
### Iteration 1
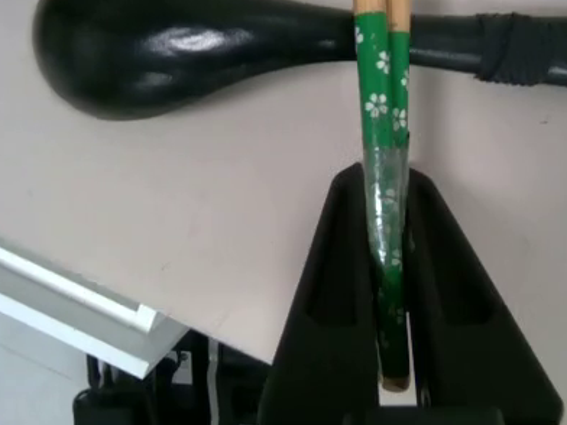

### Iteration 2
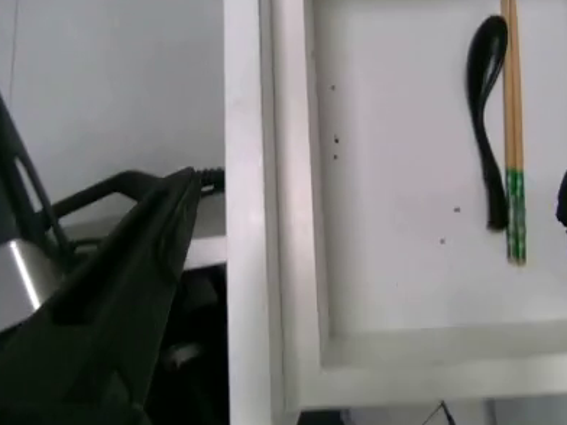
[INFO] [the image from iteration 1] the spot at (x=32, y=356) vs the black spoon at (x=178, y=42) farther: The spot at (x=32, y=356).
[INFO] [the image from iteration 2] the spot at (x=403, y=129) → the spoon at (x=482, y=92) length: 0.07 m.
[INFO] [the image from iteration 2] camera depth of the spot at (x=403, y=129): 0.38 m.
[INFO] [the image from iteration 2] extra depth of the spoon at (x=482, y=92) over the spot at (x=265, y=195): 0.15 m.
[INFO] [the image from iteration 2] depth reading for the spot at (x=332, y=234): 0.37 m.
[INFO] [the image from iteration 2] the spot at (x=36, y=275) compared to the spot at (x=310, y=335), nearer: The spot at (x=310, y=335).
